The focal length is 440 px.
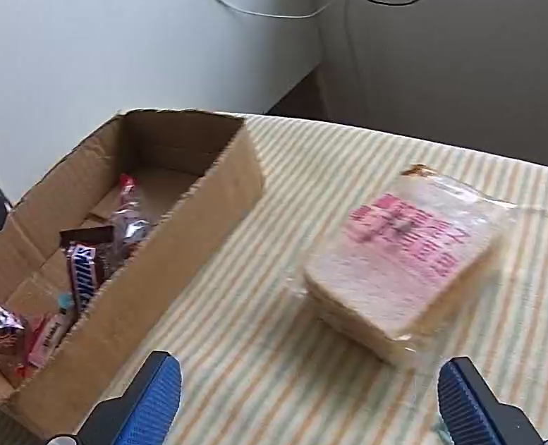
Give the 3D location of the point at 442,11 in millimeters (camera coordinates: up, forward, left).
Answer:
(345, 604, -264)

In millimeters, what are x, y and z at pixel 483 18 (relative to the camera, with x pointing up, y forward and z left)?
(326, 570, -320)

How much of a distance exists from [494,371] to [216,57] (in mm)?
545

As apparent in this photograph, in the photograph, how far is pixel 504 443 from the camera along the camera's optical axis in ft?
0.225

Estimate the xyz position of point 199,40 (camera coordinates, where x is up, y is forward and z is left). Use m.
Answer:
(0.252, 0.561, 0.106)

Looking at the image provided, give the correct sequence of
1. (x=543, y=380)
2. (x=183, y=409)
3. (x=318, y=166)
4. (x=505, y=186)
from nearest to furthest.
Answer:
1. (x=543, y=380)
2. (x=183, y=409)
3. (x=505, y=186)
4. (x=318, y=166)

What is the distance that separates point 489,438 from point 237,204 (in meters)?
0.267

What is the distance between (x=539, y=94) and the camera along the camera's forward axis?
1.940 ft

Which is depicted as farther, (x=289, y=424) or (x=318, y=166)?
(x=318, y=166)

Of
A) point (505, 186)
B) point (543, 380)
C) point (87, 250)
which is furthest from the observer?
point (505, 186)

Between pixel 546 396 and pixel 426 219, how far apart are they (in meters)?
0.120

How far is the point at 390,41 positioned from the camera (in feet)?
2.284

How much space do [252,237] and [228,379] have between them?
114mm

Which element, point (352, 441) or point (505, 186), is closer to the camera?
point (352, 441)

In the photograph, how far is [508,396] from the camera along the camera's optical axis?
18.8 cm

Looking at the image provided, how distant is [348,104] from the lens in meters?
0.851

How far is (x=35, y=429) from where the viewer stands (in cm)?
20.8

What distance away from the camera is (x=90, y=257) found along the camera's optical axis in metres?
0.260

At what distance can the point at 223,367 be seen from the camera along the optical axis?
0.806 feet

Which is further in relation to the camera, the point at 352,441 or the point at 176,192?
the point at 176,192

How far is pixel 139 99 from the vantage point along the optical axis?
1.672ft

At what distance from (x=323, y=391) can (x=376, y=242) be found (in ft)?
0.286

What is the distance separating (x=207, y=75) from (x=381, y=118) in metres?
0.385
